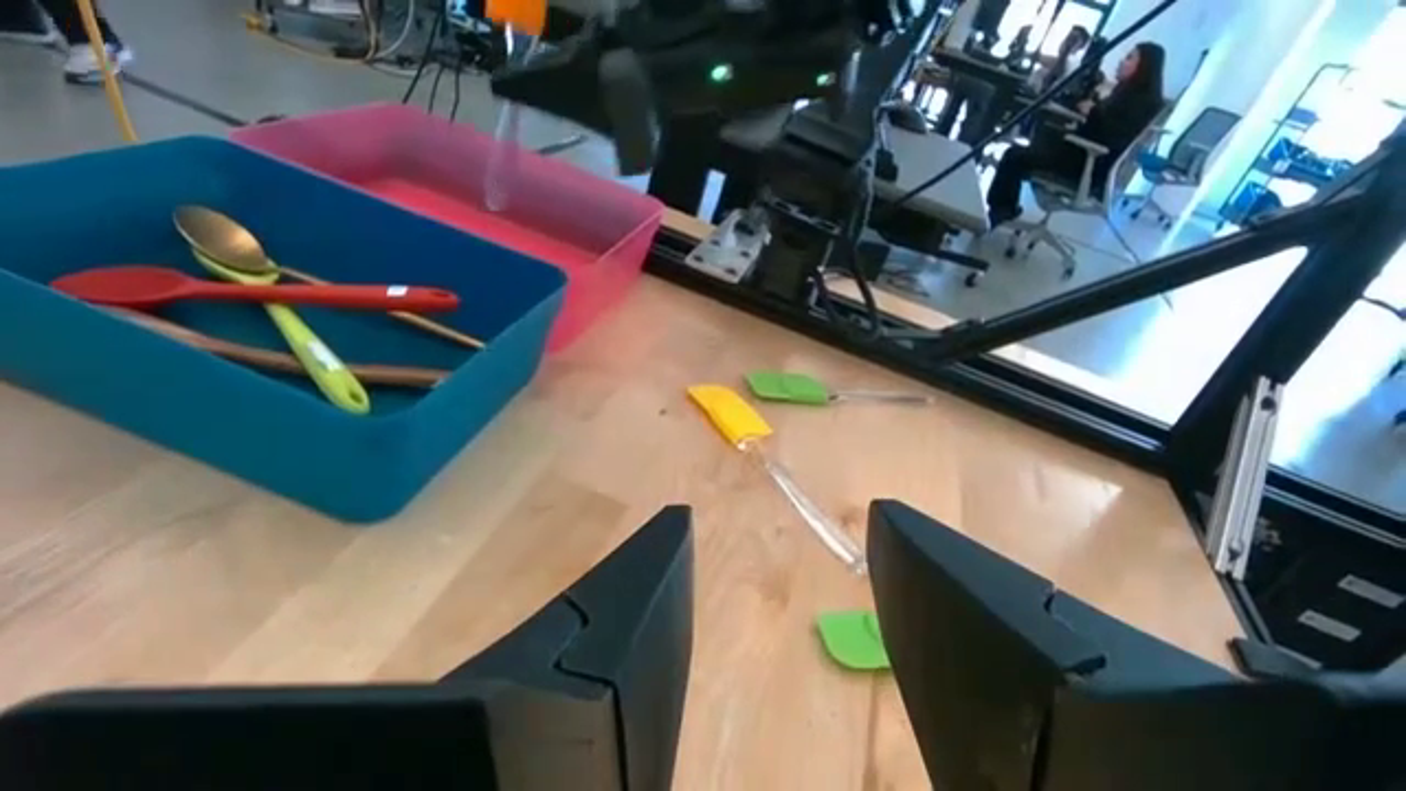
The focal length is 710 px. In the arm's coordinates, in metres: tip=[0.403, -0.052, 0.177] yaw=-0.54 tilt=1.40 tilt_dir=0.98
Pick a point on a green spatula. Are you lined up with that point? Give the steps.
Green spatula: pixel (778, 385)
Spot straight below the gripper: below the picture
Gap right in the picture ≈ 0.091 m
Gap up in the picture ≈ 0.362 m
Picture right, in the arm's axes = (cos(yaw), sin(yaw)) = (cos(-0.54), sin(-0.54)) = (0.858, -0.514)
Picture up, in the arm's axes = (-sin(yaw), cos(yaw)) = (0.514, 0.858)
Move = gap right * picture right + gap up * picture up = 0.091 * (0.858, -0.514) + 0.362 * (0.514, 0.858) = (0.264, 0.264) m
New position = tip + move = (0.403, -0.052) + (0.264, 0.264) = (0.667, 0.212) m
Length of the move = sqrt(0.264^2 + 0.264^2) = 0.373 m
Lined up (within 0.02 m)? 0.373 >= 0.02, so no
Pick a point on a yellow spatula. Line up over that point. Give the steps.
Yellow spatula: pixel (734, 418)
Spot straight below the gripper: below the picture
Gap right in the picture ≈ 0.057 m
Gap up in the picture ≈ 0.302 m
Picture right, in the arm's axes = (cos(yaw), sin(yaw)) = (cos(-0.54), sin(-0.54)) = (0.858, -0.514)
Picture up, in the arm's axes = (-sin(yaw), cos(yaw)) = (0.514, 0.858)
Move = gap right * picture right + gap up * picture up = 0.057 * (0.858, -0.514) + 0.302 * (0.514, 0.858) = (0.204, 0.230) m
New position = tip + move = (0.403, -0.052) + (0.204, 0.230) = (0.607, 0.178) m
Length of the move = sqrt(0.204^2 + 0.230^2) = 0.307 m
Lined up to begin with (within 0.02 m)? 0.307 >= 0.02, so no
